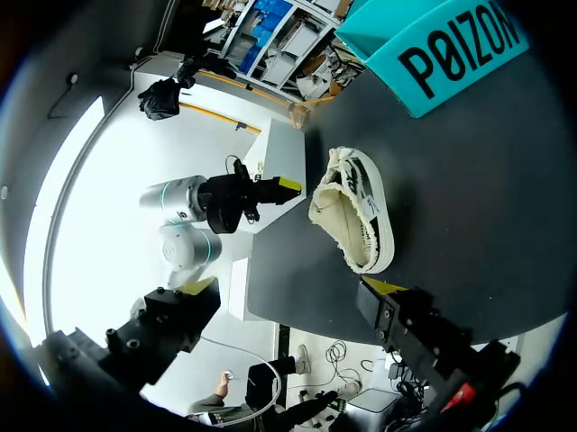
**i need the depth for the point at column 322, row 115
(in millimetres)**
around 583mm

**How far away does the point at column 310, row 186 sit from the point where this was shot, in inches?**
around 21.2in

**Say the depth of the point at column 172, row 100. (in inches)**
around 41.7in

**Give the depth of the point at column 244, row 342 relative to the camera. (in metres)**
around 1.397m

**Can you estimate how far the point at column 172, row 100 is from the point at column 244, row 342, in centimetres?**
around 213.2cm

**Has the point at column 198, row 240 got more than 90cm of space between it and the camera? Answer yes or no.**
no

